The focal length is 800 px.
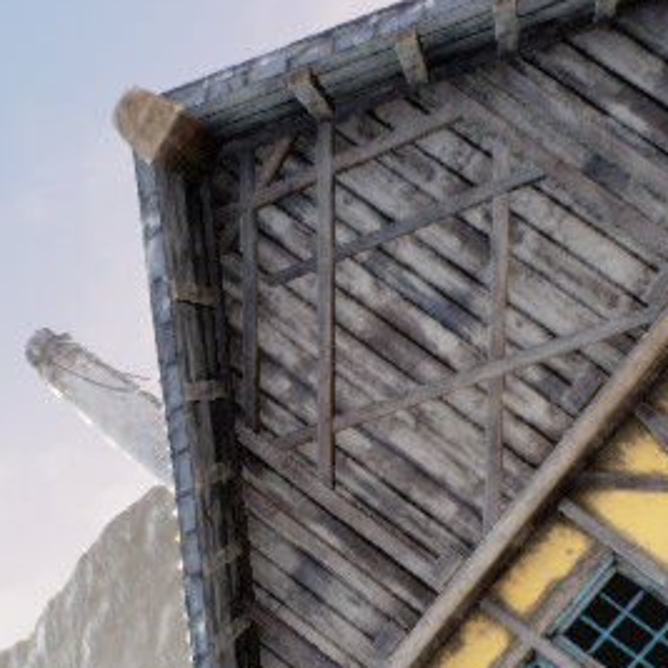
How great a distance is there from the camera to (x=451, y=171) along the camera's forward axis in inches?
190

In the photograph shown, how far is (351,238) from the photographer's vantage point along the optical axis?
4937mm

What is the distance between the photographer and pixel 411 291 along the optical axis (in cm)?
484

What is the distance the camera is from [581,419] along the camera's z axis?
178 inches

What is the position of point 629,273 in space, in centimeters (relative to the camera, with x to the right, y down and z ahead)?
(162, -30, 456)

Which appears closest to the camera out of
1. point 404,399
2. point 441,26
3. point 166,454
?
point 441,26

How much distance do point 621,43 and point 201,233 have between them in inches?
99.4

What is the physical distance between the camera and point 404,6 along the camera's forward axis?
4250 millimetres

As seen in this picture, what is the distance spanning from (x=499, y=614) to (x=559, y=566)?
0.48 meters

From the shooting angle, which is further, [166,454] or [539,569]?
[166,454]

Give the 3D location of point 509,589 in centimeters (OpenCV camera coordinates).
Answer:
(111, 161, 484)

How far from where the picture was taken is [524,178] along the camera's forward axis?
4.69 meters

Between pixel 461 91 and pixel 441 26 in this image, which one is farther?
pixel 461 91

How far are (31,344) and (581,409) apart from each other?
8.89m

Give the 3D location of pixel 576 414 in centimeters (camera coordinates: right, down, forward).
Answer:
(139, 47, 458)

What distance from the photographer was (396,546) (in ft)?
15.5

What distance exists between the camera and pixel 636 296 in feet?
14.9

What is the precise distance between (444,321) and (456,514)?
3.74 ft

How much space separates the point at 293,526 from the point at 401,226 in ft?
6.25

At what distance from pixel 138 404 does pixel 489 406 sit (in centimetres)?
723

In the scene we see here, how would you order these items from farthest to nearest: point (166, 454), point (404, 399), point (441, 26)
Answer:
1. point (166, 454)
2. point (404, 399)
3. point (441, 26)

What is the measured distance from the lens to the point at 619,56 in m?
4.65
